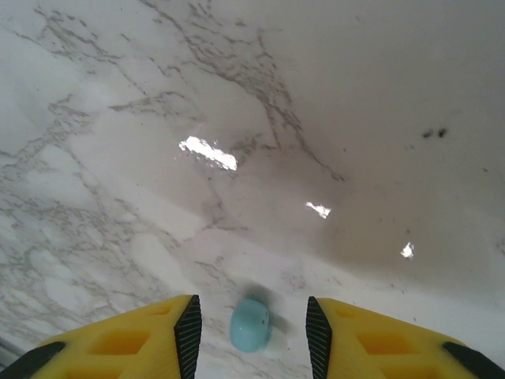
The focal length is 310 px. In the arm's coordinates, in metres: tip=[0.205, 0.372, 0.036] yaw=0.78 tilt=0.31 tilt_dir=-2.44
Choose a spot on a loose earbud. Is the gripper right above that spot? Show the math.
Loose earbud: at (250, 324)
Where the gripper would land: (273, 264)
Gap right in the picture ≈ -0.006 m
Gap up in the picture ≈ -0.021 m
Picture right, in the arm's axes = (cos(yaw), sin(yaw)) = (cos(0.78), sin(0.78)) = (0.711, 0.703)
Picture up, in the arm's axes = (-sin(yaw), cos(yaw)) = (-0.703, 0.711)
Move = gap right · picture right + gap up · picture up = -0.006 · (0.711, 0.703) + (-0.021) · (-0.703, 0.711) = (0.010, -0.019) m
Target = tip + move = (0.205, 0.372) + (0.010, -0.019) = (0.215, 0.353) m
Distance to move = √(0.010² + (-0.019)²) = 0.021 m
Lined up (within 0.02 m)? 0.021 ≥ 0.02, so no
